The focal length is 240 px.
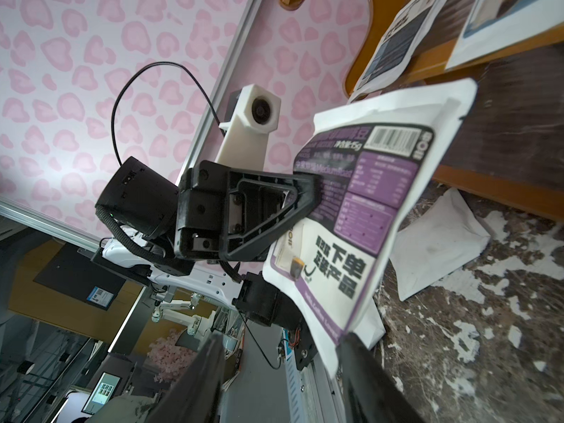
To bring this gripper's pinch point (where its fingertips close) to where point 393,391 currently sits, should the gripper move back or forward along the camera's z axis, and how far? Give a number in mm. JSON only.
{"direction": "back", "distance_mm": 30}

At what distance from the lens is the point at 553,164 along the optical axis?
221 millimetres

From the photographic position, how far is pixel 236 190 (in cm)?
17.0

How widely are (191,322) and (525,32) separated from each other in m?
1.530

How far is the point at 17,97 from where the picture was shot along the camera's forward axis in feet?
2.049

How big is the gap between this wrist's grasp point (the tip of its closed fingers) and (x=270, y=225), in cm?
7.3

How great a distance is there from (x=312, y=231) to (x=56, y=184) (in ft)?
2.950

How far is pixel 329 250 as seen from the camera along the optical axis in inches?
4.69

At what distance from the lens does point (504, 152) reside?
0.268 m

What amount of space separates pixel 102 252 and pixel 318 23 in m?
0.704

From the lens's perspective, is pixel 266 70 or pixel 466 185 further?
pixel 266 70

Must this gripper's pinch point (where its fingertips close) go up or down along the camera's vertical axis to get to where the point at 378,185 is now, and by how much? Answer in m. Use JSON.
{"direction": "up", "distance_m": 0.062}

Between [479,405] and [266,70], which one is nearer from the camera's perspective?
[479,405]

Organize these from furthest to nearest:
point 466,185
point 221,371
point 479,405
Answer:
point 466,185 → point 479,405 → point 221,371

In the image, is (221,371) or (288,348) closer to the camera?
(221,371)

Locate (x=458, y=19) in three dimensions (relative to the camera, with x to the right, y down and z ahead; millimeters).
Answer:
(131, -133, 177)

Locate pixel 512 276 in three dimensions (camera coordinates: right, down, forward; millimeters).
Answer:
(209, 55, 216)

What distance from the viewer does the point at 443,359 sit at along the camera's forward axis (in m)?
0.238

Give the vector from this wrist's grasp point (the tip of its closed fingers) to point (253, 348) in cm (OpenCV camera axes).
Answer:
(-8.3, 32.5, 59.7)

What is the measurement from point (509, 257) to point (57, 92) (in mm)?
971

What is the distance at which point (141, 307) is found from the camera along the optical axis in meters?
0.930

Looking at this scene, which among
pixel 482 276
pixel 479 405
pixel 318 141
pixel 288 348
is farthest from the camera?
pixel 288 348

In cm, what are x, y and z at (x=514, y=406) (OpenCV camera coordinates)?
(17.7, 13.9, 18.0)

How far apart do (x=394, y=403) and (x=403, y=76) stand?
233 millimetres

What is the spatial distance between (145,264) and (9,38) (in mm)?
658

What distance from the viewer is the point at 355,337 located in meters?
0.088

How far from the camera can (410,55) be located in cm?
20.2
